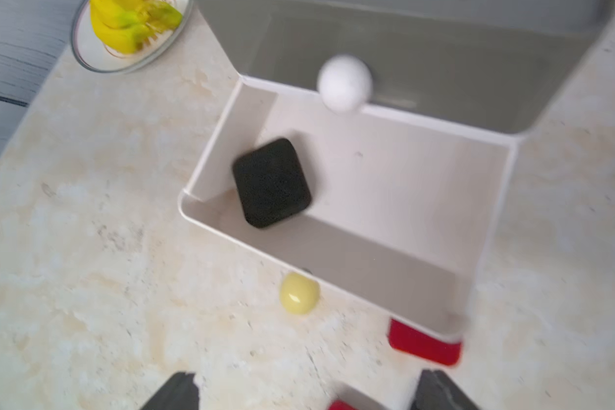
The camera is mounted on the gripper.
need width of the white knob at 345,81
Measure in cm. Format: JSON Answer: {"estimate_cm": 2.9}
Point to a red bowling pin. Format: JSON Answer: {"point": null}
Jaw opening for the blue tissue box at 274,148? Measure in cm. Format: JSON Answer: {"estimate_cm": null}
